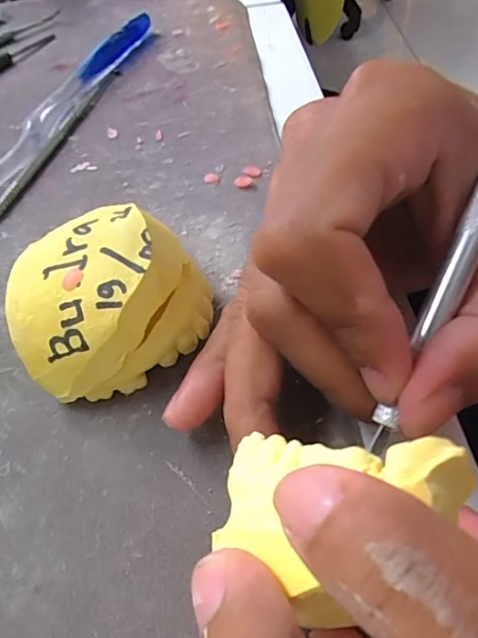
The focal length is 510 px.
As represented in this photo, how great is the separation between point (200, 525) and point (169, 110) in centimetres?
20.4

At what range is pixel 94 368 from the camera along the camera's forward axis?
0.475 feet

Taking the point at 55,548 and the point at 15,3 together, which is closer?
the point at 55,548

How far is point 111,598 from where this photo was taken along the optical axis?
12.0cm

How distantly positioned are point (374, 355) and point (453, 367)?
1.7 cm

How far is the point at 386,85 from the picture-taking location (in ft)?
0.378

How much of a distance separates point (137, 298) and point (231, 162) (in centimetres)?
11.1

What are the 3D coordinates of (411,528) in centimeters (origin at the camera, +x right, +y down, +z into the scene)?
(1.9, 2.4, 5.4)

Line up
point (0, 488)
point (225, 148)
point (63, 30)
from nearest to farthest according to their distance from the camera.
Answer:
point (0, 488)
point (225, 148)
point (63, 30)

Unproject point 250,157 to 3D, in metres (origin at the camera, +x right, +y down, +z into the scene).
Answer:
(0.005, -0.067, 0.236)

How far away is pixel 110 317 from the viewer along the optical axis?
14.1 cm

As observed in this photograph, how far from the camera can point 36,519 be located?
13.4 cm

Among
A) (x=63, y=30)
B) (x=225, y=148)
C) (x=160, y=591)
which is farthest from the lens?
(x=63, y=30)

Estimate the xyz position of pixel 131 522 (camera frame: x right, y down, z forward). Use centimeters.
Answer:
(-3.0, 5.7, 13.2)

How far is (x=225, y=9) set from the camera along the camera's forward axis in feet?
1.087

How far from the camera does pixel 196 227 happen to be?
21.0 centimetres

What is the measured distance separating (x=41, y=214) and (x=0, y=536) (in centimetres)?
13.5

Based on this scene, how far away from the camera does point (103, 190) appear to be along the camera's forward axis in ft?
0.749

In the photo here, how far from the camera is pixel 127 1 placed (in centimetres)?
34.7

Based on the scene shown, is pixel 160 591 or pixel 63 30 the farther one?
pixel 63 30

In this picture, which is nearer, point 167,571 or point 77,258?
point 167,571

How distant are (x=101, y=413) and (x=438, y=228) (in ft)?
0.356

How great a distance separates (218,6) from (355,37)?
1.837m
